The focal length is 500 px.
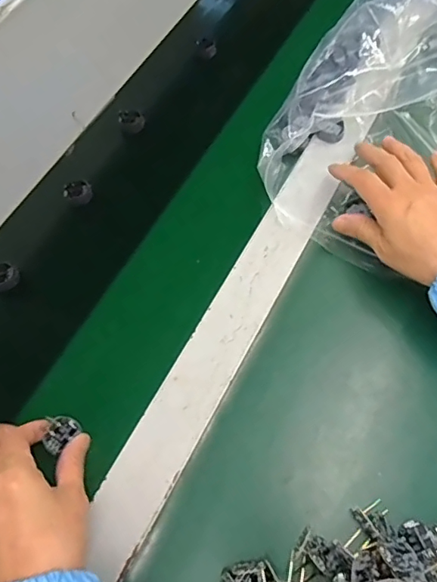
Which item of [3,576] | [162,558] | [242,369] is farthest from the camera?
[242,369]

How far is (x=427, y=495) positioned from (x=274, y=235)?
0.794 feet

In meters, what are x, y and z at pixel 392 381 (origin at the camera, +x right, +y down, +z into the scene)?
(0.136, 0.071, 0.393)

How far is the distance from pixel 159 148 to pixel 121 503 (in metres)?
0.504

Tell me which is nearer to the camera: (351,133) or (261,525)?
(261,525)

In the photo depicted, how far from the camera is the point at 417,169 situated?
422 mm

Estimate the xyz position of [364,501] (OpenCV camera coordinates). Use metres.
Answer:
(0.105, 0.152, 0.365)

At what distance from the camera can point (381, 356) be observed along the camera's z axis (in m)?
0.400

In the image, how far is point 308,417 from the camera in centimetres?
39.3

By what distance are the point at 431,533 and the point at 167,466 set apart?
18.8cm

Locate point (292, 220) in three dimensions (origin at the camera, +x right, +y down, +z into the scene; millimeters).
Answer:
(70, -66, 464)

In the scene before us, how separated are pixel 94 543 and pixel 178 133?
0.550 meters

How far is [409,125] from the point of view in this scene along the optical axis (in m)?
0.492

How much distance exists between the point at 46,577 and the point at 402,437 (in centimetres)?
25.8

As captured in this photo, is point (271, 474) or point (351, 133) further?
point (351, 133)

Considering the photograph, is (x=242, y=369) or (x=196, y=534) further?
(x=242, y=369)

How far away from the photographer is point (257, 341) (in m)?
0.417

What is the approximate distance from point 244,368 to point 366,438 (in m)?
0.106

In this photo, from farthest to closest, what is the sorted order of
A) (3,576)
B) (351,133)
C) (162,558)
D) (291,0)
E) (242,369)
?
(291,0) > (351,133) > (242,369) > (162,558) > (3,576)

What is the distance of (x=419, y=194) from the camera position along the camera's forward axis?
0.400 meters

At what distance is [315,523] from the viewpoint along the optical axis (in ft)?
1.190

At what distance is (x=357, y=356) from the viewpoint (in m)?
0.402

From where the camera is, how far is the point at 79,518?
33.4 centimetres
